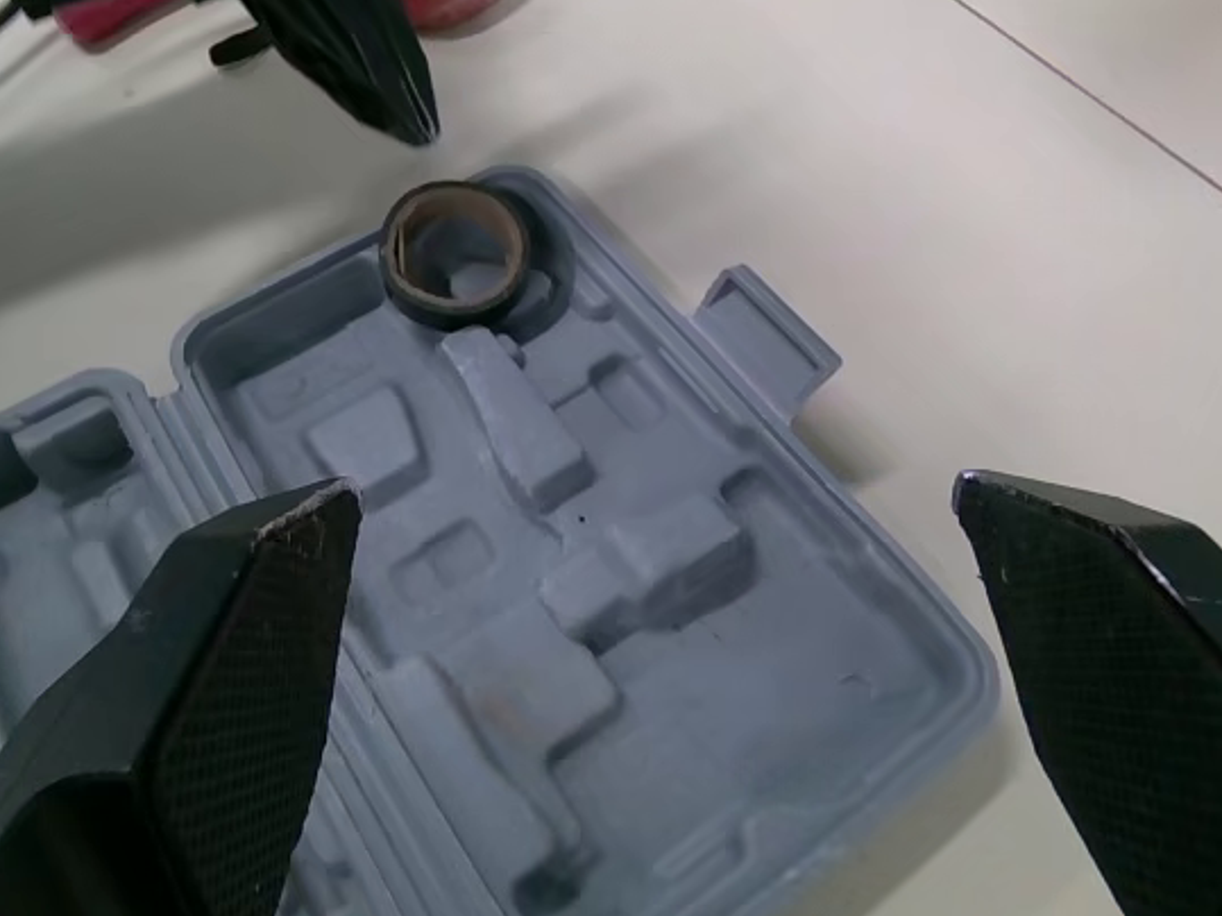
Measured across, the tape roll comes to 0.042 m.
